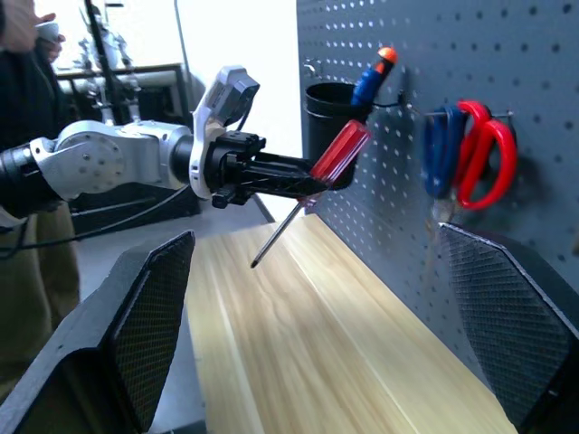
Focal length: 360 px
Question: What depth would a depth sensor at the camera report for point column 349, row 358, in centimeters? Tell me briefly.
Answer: It's roughly 41.5 cm from the lens.

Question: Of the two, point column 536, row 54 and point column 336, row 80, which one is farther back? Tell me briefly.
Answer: Point column 336, row 80 is further away.

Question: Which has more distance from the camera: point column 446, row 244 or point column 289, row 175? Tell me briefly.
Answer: Probably point column 289, row 175.

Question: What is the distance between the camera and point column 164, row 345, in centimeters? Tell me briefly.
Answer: The camera is 7.7 cm from point column 164, row 345.

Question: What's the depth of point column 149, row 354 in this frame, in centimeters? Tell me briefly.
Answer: Depth: 7.0 cm.

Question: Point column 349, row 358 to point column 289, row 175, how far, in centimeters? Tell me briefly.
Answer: Looks like 23.8 cm.

